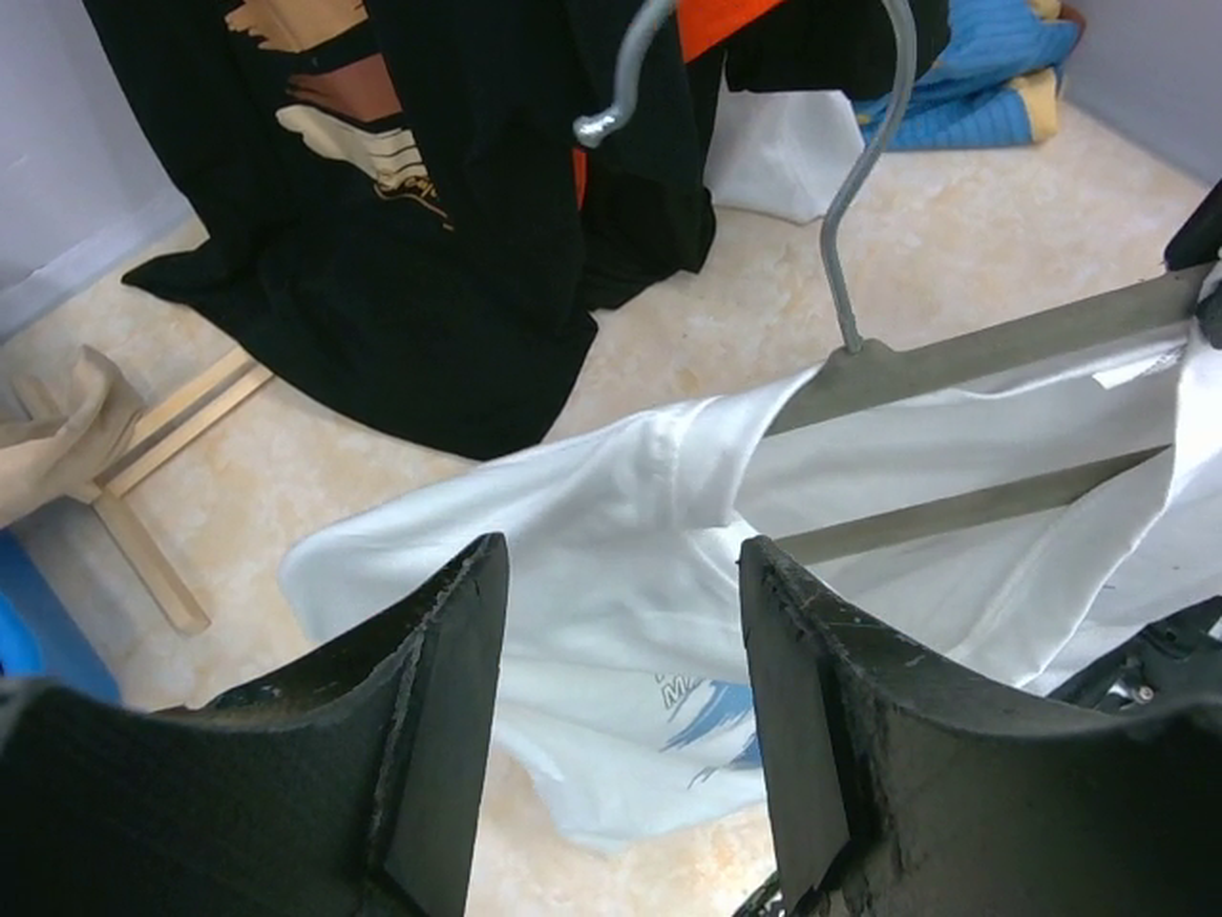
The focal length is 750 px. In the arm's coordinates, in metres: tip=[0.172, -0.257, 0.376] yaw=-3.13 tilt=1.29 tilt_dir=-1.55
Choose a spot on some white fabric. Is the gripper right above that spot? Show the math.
White fabric: at (625, 520)
Where the gripper would land: (643, 621)
Offset right in the picture ≈ -0.002 m
Offset up in the picture ≈ 0.017 m
Picture right, in the arm's axes = (cos(yaw), sin(yaw)) = (cos(-3.13), sin(-3.13)) = (-1.000, -0.012)
Picture up, in the arm's axes = (-sin(yaw), cos(yaw)) = (0.012, -1.000)
Move = offset right × picture right + offset up × picture up = -0.002 × (-1.000, -0.012) + 0.017 × (0.012, -1.000) = (0.002, -0.017) m
Goal = tip + move = (0.172, -0.257) + (0.002, -0.017) = (0.174, -0.274) m
Distance to move = √(0.002² + (-0.017)²) = 0.017 m
Lined up (within 0.02 m)? 0.017 < 0.02, so yes
